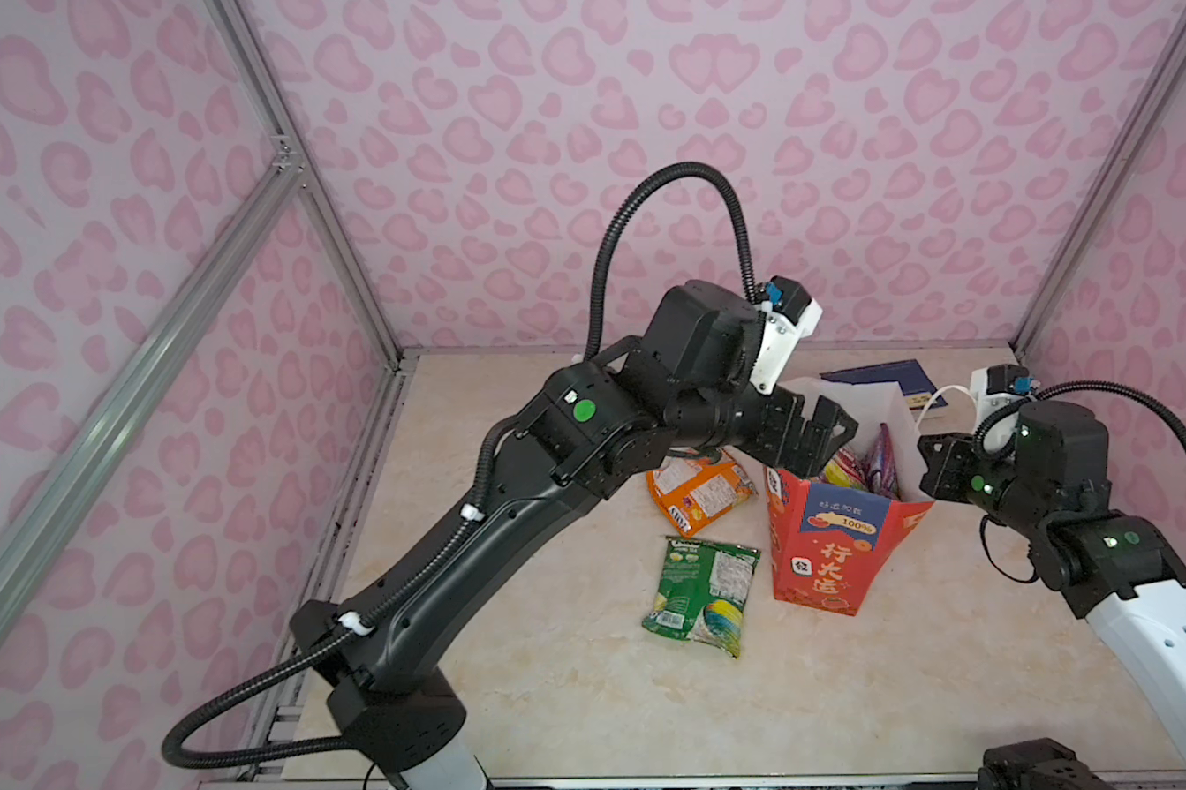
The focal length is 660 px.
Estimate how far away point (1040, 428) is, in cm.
55.4
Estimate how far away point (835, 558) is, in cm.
81.5
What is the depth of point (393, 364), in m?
1.25
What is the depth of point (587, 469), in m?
0.41
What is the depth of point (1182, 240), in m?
0.90
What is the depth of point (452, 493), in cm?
103.6
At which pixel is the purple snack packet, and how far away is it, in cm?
(880, 472), 84.3 cm
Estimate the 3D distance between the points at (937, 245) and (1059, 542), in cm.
70.1
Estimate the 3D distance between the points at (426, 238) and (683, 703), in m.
0.81
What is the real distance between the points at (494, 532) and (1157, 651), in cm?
46.3
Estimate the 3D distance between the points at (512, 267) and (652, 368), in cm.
74.9
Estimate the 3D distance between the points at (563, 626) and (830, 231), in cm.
73.6
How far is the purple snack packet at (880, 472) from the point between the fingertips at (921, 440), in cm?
9.3
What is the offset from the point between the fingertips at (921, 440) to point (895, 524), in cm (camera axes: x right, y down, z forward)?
-3.8, 9.4, -2.3
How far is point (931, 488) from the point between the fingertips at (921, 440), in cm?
11.1
